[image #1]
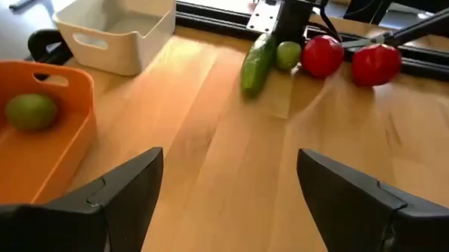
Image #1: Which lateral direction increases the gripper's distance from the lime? right
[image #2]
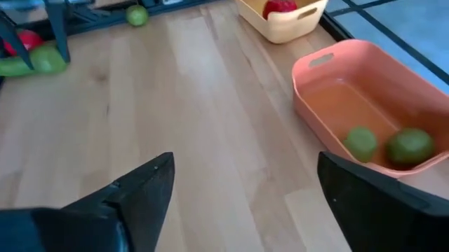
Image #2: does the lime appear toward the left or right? right
